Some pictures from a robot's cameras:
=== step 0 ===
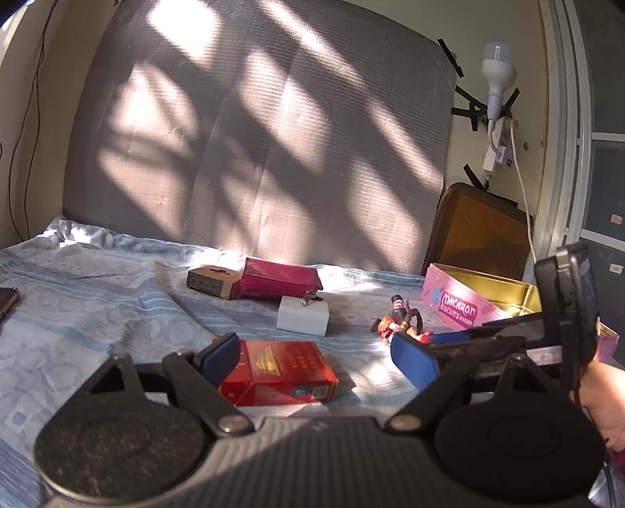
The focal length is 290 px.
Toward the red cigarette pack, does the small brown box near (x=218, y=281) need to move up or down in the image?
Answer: Down.
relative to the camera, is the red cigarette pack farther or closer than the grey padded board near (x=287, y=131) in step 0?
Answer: Closer.
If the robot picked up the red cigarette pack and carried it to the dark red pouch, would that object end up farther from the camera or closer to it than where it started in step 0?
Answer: Farther.
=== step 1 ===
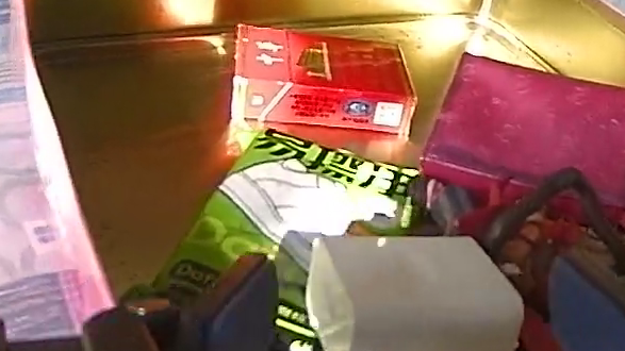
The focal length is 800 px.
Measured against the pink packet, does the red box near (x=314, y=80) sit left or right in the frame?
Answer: Left.
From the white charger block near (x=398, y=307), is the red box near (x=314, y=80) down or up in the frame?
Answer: Up.
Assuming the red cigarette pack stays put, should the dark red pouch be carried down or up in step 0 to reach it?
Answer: Down.
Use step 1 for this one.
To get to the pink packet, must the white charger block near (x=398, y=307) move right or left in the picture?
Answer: Right.
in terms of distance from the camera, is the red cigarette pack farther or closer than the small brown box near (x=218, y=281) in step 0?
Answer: Closer.
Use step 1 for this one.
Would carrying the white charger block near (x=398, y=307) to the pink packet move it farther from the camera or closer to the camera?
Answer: Farther.
